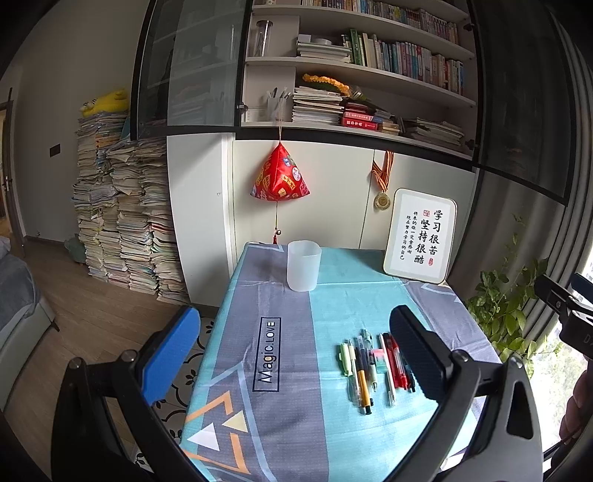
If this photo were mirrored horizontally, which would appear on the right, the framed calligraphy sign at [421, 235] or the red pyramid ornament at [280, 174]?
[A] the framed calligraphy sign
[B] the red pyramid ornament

[B] the red pyramid ornament

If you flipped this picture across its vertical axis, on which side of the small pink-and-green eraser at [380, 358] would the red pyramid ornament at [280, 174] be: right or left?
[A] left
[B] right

[B] right

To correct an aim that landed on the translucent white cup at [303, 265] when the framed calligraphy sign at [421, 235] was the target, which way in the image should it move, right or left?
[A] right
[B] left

[A] right

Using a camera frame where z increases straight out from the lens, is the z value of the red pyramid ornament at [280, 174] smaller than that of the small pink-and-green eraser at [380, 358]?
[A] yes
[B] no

[B] no

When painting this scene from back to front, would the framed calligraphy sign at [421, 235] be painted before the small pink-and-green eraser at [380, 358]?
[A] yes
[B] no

[A] yes

